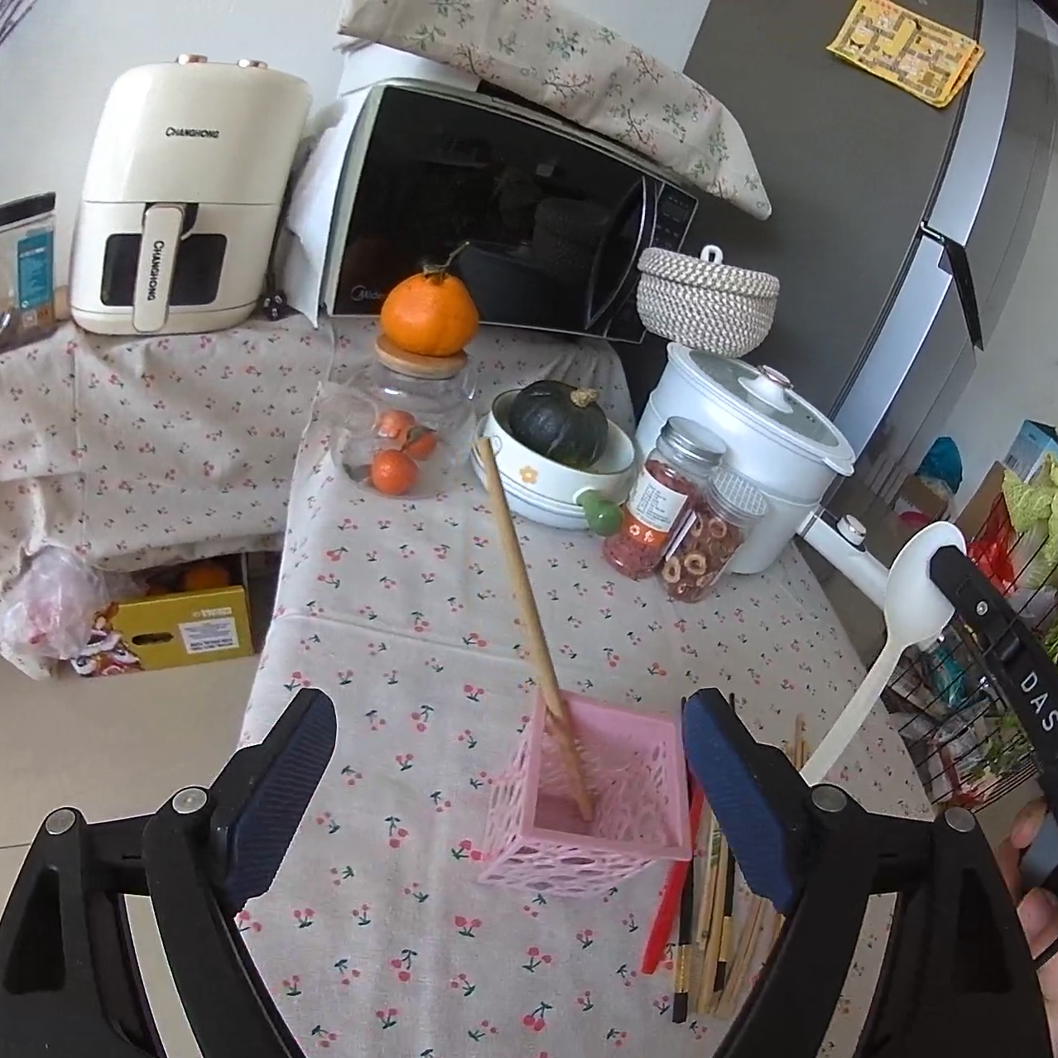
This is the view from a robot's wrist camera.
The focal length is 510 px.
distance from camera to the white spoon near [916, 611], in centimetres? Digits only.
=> 15.8
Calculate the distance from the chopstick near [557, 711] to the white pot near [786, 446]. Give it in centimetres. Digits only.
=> 33.4
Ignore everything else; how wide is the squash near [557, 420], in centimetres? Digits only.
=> 9.8
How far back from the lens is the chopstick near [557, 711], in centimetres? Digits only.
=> 22.6
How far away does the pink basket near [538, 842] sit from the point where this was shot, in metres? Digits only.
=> 0.176
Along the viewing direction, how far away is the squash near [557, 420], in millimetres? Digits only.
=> 453
